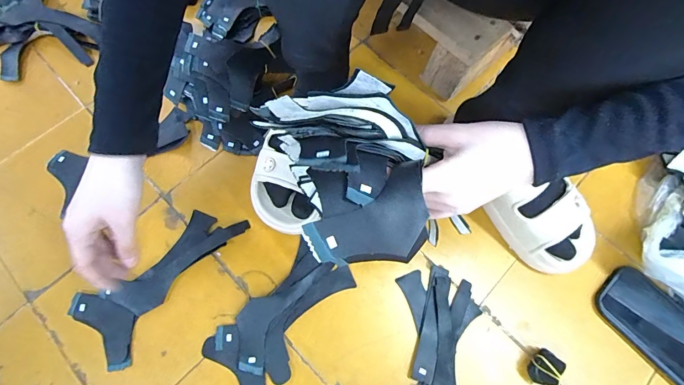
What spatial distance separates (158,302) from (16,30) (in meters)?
0.492

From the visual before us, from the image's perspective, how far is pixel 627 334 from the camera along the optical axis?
491mm

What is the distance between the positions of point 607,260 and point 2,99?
914 mm

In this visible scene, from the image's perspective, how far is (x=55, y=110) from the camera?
0.520m

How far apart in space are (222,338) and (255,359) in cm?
4.7

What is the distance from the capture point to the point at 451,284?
0.493 m

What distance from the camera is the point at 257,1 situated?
1.929 ft

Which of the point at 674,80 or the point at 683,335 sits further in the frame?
the point at 683,335

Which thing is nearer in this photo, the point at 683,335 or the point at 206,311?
the point at 206,311

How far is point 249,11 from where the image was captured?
0.584 metres

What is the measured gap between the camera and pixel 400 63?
23.75 inches

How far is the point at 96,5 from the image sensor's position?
55.8 centimetres

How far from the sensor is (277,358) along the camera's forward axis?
1.435 ft

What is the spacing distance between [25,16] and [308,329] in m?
0.648

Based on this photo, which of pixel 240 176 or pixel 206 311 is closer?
pixel 206 311

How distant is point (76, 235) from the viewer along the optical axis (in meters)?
0.311

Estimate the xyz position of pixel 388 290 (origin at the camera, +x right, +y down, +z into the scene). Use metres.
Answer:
(0.059, 0.127, 0.482)

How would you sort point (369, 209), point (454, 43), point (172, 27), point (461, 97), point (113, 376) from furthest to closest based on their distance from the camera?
point (461, 97) > point (454, 43) > point (113, 376) > point (172, 27) > point (369, 209)

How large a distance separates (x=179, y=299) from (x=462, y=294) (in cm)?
36.2

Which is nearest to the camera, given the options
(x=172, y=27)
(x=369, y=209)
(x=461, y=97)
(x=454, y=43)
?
(x=369, y=209)

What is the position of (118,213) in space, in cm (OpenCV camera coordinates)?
(-20.0, 1.9, 31.2)

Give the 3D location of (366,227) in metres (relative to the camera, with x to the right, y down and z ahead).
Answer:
(0.016, 0.024, 0.252)

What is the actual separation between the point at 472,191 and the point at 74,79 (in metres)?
0.597
